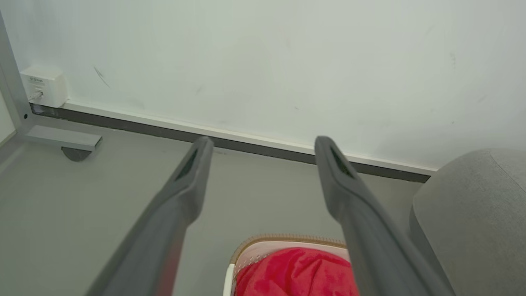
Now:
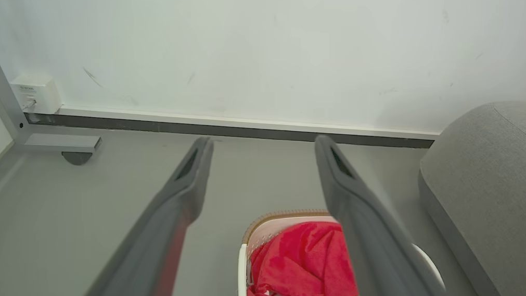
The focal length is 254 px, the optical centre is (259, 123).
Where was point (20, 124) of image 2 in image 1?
[25, 115]
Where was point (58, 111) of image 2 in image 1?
[63, 105]
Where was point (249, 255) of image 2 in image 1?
[235, 275]
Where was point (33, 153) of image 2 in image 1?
[33, 144]
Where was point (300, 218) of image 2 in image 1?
[290, 242]
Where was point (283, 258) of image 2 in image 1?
[269, 282]
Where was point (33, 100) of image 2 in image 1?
[40, 92]
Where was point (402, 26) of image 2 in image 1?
[409, 64]
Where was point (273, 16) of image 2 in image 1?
[285, 40]
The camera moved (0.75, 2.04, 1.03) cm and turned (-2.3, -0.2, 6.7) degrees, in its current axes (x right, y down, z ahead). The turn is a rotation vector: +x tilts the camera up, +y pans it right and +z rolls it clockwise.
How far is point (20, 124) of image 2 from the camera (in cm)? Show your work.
Match in image 1: (25, 115)
Lens distortion: too large to triangulate
Depth ≈ 57.9 cm
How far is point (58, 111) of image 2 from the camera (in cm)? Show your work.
Match in image 1: (63, 105)
Lens distortion: too large to triangulate
Depth ≈ 70.7 cm
